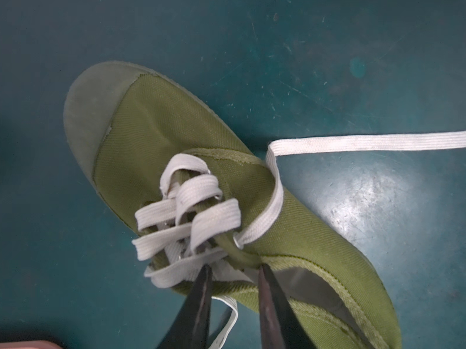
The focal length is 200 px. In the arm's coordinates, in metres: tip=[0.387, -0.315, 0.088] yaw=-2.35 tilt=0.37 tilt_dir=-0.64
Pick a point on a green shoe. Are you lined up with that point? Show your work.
Green shoe: at (168, 134)
Where the gripper would land: (239, 221)
Error right in the image ~ -0.049 m
Error up in the image ~ 0.068 m
Image right, in the arm's axes = (cos(yaw), sin(yaw)) = (cos(-2.35), sin(-2.35)) = (-0.703, -0.711)
Image up, in the arm's axes = (-sin(yaw), cos(yaw)) = (0.711, -0.703)
Move = error right * image right + error up * image up = -0.049 * (-0.703, -0.711) + 0.068 * (0.711, -0.703) = (0.083, -0.013) m
New position = tip + move = (0.387, -0.315) + (0.083, -0.013) = (0.470, -0.328) m
Length of the move = sqrt(0.083**2 + (-0.013)**2) = 0.084 m
Lined up (within 0.02 m)? 0.084 >= 0.02, so no
